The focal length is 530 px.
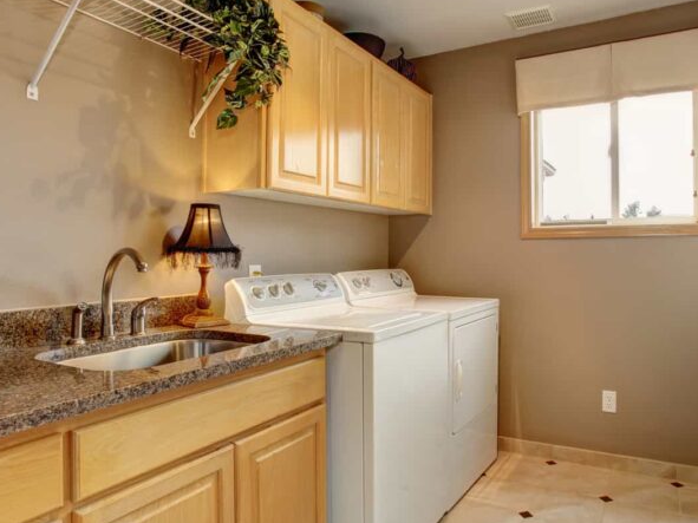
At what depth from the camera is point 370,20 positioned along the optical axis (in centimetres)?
283

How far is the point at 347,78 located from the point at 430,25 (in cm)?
77

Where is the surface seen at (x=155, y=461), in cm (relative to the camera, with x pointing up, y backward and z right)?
(-43, -121, -42)

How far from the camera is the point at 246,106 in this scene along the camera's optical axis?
195 cm

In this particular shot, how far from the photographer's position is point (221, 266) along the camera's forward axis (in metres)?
2.24

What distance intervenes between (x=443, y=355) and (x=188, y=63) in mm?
1578

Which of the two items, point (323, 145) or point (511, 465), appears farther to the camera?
point (511, 465)

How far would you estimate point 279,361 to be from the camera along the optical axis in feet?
5.14

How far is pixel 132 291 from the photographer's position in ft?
6.20

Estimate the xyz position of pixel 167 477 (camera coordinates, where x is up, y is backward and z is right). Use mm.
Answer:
(-481, -1234, -402)

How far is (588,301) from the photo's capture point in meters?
2.85

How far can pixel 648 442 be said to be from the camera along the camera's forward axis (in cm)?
271

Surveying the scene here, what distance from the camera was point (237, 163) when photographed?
2063 mm

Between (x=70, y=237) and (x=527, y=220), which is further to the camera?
(x=527, y=220)

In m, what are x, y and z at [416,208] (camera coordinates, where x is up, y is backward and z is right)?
(0.31, -3.12, 0.40)

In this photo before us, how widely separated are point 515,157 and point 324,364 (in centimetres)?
190

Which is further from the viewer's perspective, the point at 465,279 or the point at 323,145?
the point at 465,279

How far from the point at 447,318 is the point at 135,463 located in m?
1.50

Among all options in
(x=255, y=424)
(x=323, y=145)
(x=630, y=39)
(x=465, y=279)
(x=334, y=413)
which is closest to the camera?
(x=255, y=424)

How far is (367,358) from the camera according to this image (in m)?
1.79

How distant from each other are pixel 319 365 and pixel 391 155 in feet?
4.76

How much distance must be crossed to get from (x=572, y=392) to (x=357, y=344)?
169cm

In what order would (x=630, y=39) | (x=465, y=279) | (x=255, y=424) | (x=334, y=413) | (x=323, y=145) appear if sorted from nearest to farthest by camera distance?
(x=255, y=424), (x=334, y=413), (x=323, y=145), (x=630, y=39), (x=465, y=279)
